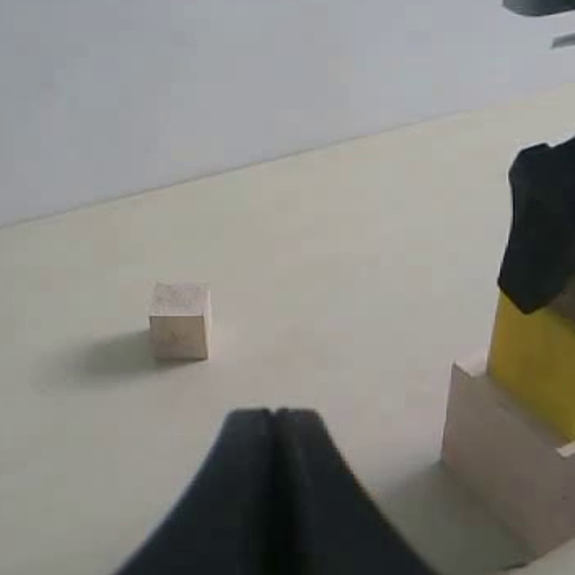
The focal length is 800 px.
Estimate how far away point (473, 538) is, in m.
0.45
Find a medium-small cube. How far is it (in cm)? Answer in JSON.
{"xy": [179, 316], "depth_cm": 55.0}
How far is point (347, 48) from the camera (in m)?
0.79
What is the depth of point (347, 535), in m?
0.08
